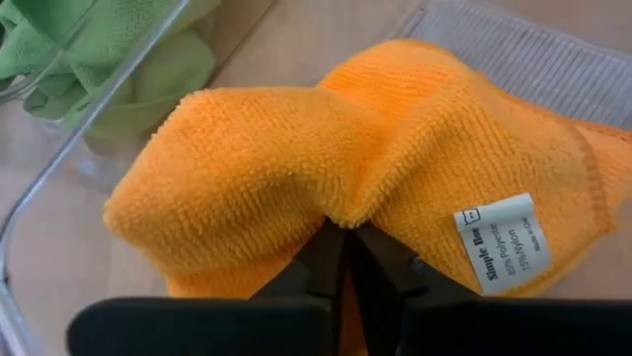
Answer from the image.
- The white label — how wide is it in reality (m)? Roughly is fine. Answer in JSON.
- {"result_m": 0.02}
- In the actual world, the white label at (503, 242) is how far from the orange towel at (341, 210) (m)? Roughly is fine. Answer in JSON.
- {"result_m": 0.05}
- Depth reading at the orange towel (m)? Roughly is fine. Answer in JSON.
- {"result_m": 0.09}
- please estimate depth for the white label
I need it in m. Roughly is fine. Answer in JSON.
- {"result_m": 0.09}
